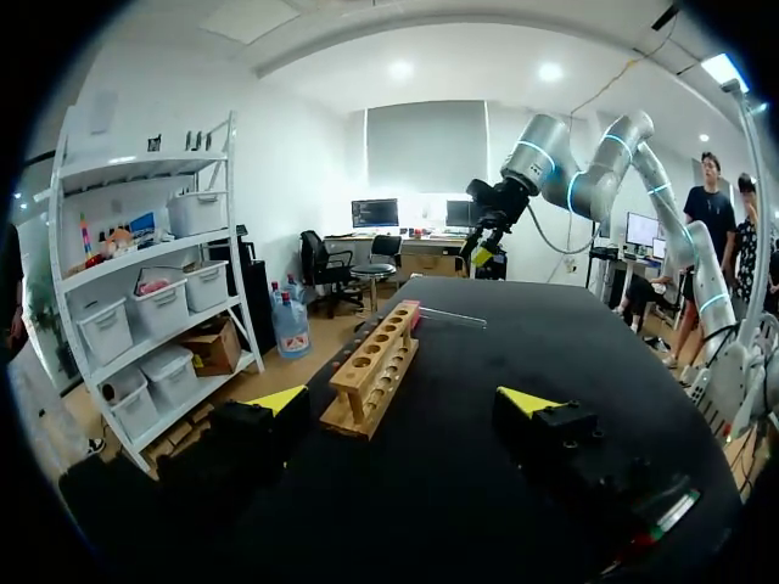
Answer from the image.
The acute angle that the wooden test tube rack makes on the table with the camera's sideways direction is 64 deg.
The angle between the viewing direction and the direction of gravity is 72 deg.
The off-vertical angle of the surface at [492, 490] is 90 deg.
